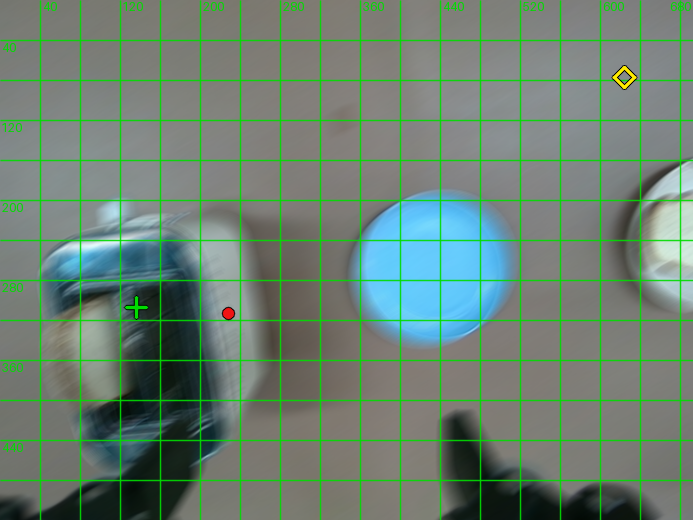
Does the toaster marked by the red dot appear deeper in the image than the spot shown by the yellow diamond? nope
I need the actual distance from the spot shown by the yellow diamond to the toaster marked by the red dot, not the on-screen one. ~56.0 cm
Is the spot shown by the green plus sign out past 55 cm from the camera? nope
